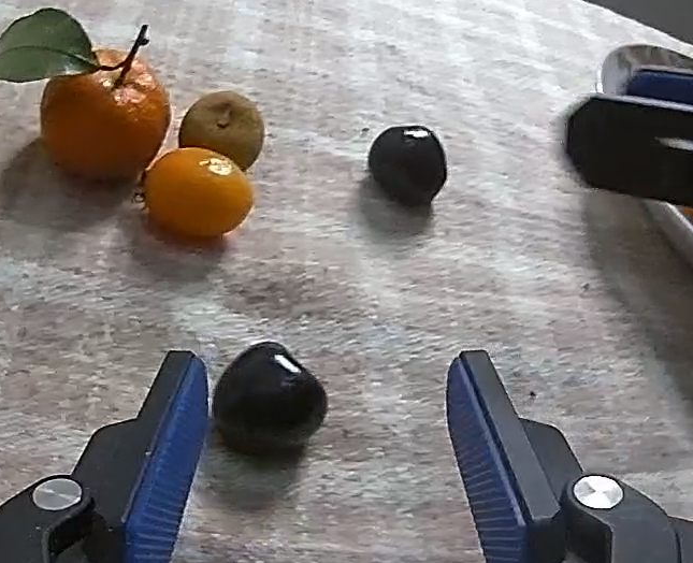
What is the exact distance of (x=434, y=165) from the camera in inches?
8.21

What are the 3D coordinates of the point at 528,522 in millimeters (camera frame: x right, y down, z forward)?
(22, 30, 76)

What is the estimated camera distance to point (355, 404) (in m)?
0.161

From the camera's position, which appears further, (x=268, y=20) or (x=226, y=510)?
(x=268, y=20)

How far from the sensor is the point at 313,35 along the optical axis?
0.853 ft

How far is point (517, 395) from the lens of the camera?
17.7 cm

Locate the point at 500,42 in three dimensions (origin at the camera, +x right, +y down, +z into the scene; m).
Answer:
(0.078, -0.118, 0.309)

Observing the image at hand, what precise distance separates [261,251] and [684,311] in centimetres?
15.6

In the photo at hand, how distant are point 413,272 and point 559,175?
0.095 meters

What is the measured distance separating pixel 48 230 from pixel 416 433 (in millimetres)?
108

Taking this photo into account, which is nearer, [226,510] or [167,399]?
[167,399]

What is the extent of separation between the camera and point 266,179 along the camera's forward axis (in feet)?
0.665

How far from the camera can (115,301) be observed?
157 millimetres

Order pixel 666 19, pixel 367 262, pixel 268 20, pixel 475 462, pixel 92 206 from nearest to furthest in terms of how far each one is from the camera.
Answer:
pixel 475 462, pixel 92 206, pixel 367 262, pixel 268 20, pixel 666 19

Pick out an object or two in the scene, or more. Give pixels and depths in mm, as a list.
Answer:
- dark round fruit [268,400]: 140 mm
- brownish fruit [222,129]: 183 mm
- small mandarin [198,193]: 167 mm
- leafy mandarin [104,113]: 162 mm

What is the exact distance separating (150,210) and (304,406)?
68 mm

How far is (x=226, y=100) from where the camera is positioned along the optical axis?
7.34 inches

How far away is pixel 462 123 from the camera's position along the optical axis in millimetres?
253
